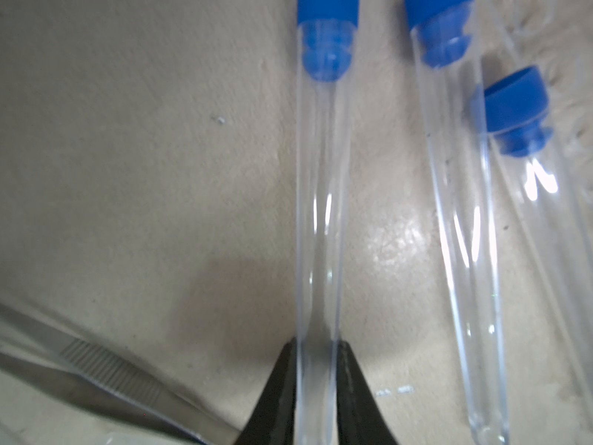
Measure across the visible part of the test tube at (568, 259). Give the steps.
Actual size ≈ 2.0 cm
Edge pixels: (538, 268), (591, 253)
Apparent size = √((591 - 538)² + (268 - 253)²) = 55 px
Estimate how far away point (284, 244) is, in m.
0.086
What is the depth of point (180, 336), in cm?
9.3
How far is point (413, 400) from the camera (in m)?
0.105
